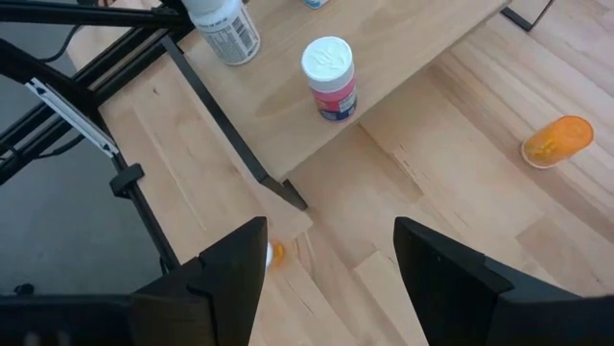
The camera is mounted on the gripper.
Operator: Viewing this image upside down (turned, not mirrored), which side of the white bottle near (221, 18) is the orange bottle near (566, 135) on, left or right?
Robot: left
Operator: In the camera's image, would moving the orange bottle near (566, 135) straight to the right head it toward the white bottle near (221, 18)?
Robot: no
